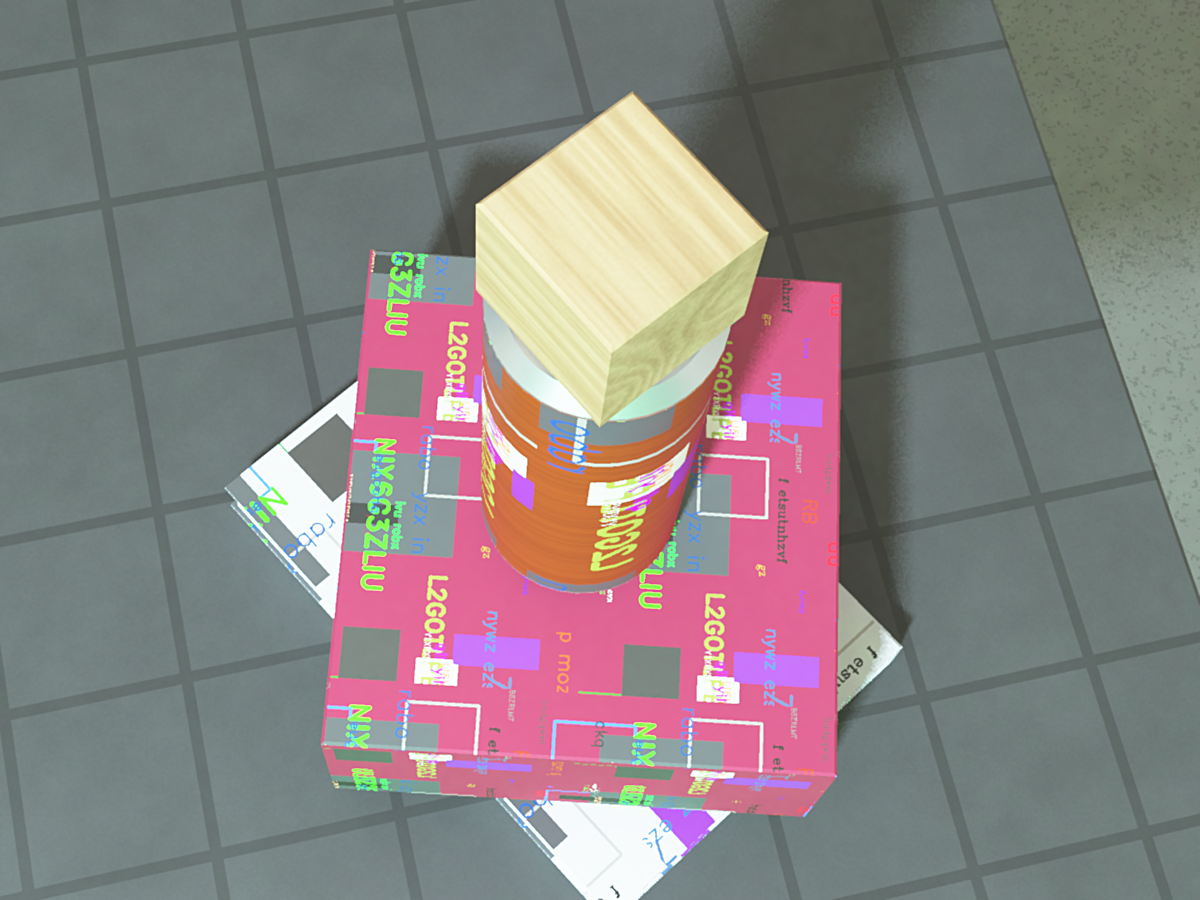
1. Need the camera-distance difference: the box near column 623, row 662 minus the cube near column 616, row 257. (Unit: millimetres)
About 152 mm.
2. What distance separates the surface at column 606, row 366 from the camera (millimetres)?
About 393 mm.
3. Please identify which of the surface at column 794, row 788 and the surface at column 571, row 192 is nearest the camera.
The surface at column 571, row 192.
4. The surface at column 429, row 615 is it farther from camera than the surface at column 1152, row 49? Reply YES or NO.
NO.
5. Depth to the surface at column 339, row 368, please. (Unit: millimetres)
About 648 mm.
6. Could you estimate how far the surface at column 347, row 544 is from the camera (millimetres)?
About 550 mm.
